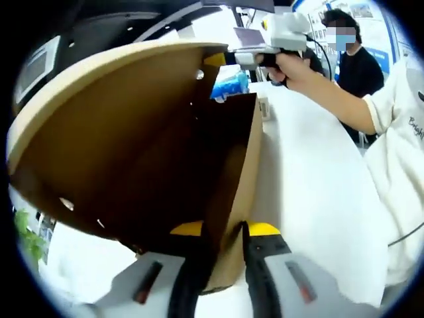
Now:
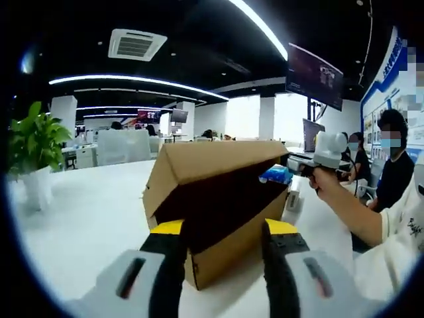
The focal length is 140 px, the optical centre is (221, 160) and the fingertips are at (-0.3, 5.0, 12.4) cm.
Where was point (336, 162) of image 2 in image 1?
[302, 43]
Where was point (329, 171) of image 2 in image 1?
[294, 56]
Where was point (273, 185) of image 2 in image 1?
[239, 99]
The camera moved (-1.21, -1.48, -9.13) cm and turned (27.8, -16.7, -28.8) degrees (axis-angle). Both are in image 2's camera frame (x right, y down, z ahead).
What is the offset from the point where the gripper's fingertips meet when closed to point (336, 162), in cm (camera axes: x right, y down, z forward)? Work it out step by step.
Same point in image 1: (302, 43)
Lens distortion: too large to triangulate
Depth ≈ 21.3 cm
Right of the camera ≈ 23.4 cm
Down from the camera ≈ 0.4 cm
Offset = (right, down, depth) - fingertips = (23.4, 0.4, 21.3) - (-0.3, 5.0, 12.4) = (23.7, -4.6, 8.9) cm
If I closed now, would that point be between the fingertips? no
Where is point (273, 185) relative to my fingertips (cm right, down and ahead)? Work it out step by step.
Same point in image 1: (239, 99)
Lens distortion: too large to triangulate
Depth ≈ 34.0 cm
Right of the camera ≈ 13.4 cm
Down from the camera ≈ 6.5 cm
Offset = (right, down, depth) - fingertips = (13.4, 6.5, 34.0) - (-0.3, 5.0, 12.4) = (13.7, 1.5, 21.6) cm
If I closed now, would that point be between the fingertips? no
